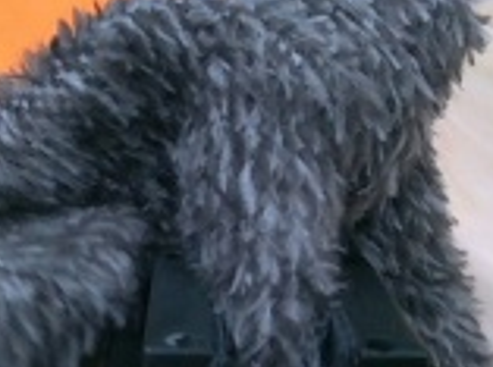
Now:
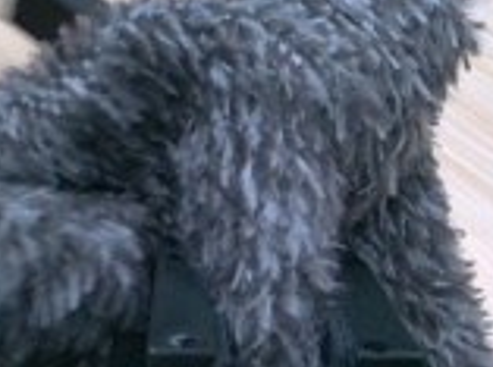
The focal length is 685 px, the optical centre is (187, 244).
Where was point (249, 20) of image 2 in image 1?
moved
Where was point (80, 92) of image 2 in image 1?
moved
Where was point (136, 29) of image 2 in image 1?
moved
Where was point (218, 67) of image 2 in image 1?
moved
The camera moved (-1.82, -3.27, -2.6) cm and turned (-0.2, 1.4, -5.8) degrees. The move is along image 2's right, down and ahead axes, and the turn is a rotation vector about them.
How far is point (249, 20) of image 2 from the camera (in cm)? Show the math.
In image 1: it moved, so can't triangulate
Depth ≈ 8.7 cm
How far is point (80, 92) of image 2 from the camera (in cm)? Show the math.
In image 1: it moved, so can't triangulate
Depth ≈ 9.0 cm
